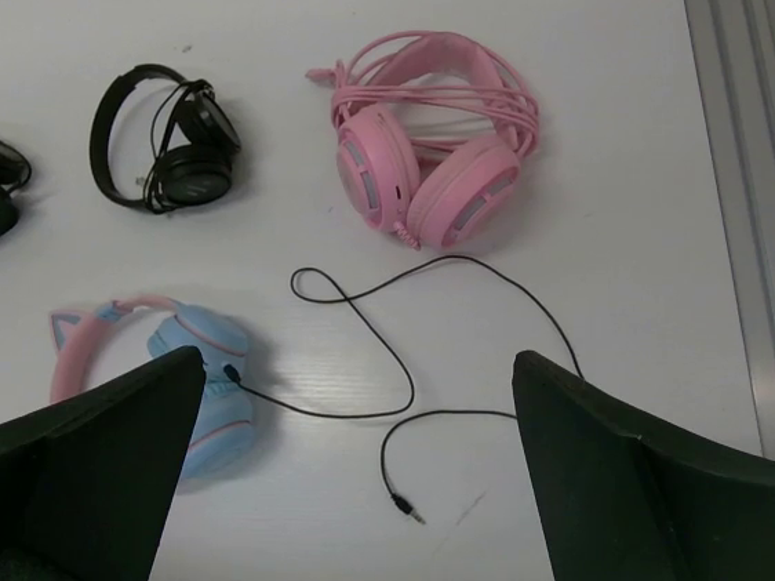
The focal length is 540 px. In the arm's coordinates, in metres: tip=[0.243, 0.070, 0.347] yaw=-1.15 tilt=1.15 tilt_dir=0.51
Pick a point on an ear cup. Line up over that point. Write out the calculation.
Ear cup: at (378, 164)
Where the gripper would land: (445, 418)
Error right in the image ≈ -0.037 m
Error up in the image ≈ 0.185 m
Image right, in the arm's axes = (cos(yaw), sin(yaw)) = (cos(-1.15), sin(-1.15)) = (0.408, -0.913)
Image up, in the arm's axes = (-sin(yaw), cos(yaw)) = (0.913, 0.408)
Move = error right * image right + error up * image up = -0.037 * (0.408, -0.913) + 0.185 * (0.913, 0.408) = (0.154, 0.109) m
Target = tip + move = (0.243, 0.070) + (0.154, 0.109) = (0.397, 0.179) m
Distance to move = sqrt(0.154^2 + 0.109^2) = 0.189 m
Lined up before moving (within 0.02 m)? 0.189 >= 0.02, so no
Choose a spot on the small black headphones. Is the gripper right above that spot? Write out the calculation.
Small black headphones: at (190, 174)
Where the gripper would land: (445, 418)
Error right in the image ≈ -0.219 m
Error up in the image ≈ 0.213 m
Image right, in the arm's axes = (cos(yaw), sin(yaw)) = (cos(-1.15), sin(-1.15)) = (0.408, -0.913)
Image up, in the arm's axes = (-sin(yaw), cos(yaw)) = (0.913, 0.408)
Move = error right * image right + error up * image up = -0.219 * (0.408, -0.913) + 0.213 * (0.913, 0.408) = (0.105, 0.287) m
Target = tip + move = (0.243, 0.070) + (0.105, 0.287) = (0.348, 0.357) m
Distance to move = sqrt(0.105^2 + 0.287^2) = 0.306 m
Lined up (within 0.02 m)? 0.306 >= 0.02, so no
